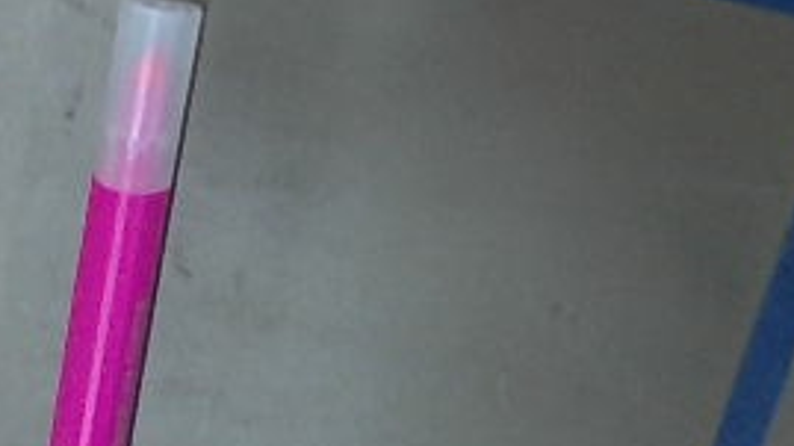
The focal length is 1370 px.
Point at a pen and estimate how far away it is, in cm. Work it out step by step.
Position in the image: (107, 344)
Endpoints: (71, 294), (155, 308)
Size in the image = sqrt((155 - 71)^2 + (308 - 294)^2) = 85 px
Actual size: about 1.7 cm
Depth = focal length * actual size / size in the image = 1370 * 1.7 / 85 = 27.4 cm
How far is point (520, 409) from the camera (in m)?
0.28
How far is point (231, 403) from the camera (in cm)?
28.6
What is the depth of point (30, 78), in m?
0.27
